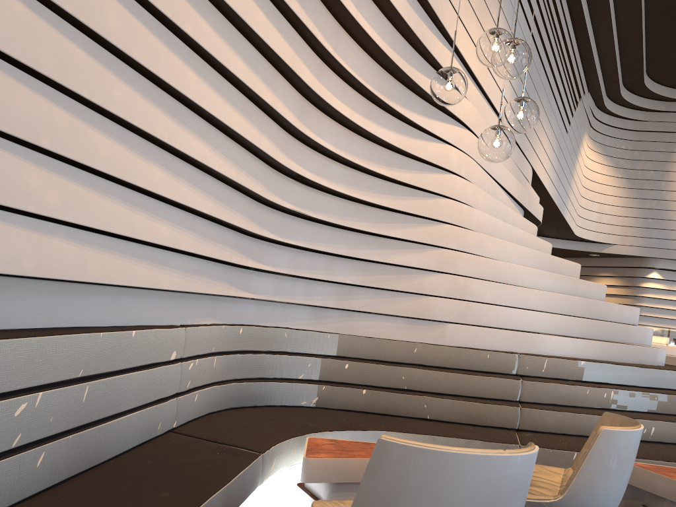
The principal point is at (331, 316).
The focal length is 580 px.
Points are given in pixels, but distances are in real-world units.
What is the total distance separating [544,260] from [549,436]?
5.89ft

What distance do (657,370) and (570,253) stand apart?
7.41 meters

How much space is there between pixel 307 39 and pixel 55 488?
222cm

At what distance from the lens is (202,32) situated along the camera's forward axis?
2.11 metres

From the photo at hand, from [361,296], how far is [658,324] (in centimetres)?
976

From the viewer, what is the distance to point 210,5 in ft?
7.00

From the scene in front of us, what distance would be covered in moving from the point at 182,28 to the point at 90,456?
1573mm

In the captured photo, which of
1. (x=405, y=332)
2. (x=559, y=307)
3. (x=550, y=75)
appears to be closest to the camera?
(x=405, y=332)

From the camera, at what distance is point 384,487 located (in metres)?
1.68

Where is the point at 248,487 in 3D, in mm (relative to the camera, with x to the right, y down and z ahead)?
(-364, 752, 2560)

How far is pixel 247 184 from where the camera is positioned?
9.32ft

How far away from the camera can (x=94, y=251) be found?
78.4 inches

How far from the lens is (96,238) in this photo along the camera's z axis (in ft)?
6.53

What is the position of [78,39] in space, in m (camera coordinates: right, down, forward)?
(-0.72, -0.78, 1.65)

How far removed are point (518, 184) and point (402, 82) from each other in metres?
2.48

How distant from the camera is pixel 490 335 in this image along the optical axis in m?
4.49

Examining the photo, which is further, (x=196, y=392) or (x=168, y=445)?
(x=196, y=392)

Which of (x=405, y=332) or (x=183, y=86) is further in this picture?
(x=405, y=332)

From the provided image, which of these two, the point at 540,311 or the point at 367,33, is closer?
the point at 367,33

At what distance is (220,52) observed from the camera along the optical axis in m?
2.23

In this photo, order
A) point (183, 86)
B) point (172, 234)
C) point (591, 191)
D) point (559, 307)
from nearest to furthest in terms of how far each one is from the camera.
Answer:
point (183, 86), point (172, 234), point (559, 307), point (591, 191)

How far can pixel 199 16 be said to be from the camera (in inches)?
81.8

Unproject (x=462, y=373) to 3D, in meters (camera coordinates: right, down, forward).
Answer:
(0.96, 0.41, 4.24)
